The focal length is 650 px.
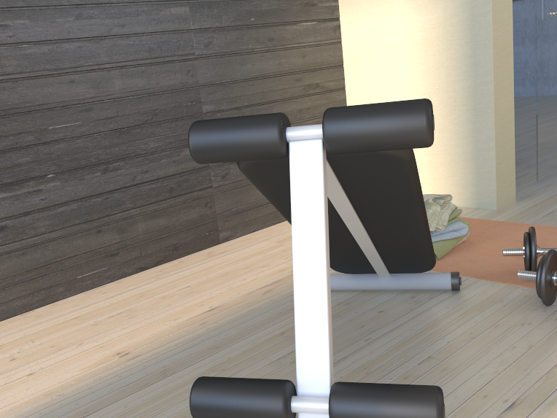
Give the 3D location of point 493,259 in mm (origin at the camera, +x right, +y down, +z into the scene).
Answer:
(820, 194, 2525)

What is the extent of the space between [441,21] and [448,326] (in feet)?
5.84

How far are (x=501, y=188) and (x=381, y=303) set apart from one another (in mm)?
1350

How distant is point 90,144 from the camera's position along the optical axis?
261 centimetres

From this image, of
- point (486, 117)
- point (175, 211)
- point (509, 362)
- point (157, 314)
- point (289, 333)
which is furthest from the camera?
point (486, 117)

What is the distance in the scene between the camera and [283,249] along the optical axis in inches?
117

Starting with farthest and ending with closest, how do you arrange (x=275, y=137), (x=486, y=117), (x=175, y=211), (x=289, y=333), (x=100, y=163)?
1. (x=486, y=117)
2. (x=175, y=211)
3. (x=100, y=163)
4. (x=289, y=333)
5. (x=275, y=137)

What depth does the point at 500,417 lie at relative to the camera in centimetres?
148

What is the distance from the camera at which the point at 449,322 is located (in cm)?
201

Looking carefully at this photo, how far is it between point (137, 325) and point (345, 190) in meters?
1.13

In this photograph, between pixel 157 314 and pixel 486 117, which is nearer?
pixel 157 314

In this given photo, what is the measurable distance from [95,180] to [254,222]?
93 cm

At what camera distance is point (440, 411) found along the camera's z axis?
103 centimetres

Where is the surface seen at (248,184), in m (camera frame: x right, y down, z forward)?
(-0.15, -0.12, 3.26)

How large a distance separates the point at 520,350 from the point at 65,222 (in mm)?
1734

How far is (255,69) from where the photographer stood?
3218 mm

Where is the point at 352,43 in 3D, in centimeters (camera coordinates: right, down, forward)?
(40, -91, 361)

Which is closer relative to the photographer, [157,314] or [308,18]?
[157,314]

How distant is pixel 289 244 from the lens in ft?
9.94

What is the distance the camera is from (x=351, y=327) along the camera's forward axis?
2046mm

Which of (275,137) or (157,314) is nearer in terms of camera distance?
(275,137)

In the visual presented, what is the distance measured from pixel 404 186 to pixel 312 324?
399 millimetres

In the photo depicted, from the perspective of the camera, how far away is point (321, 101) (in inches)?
141
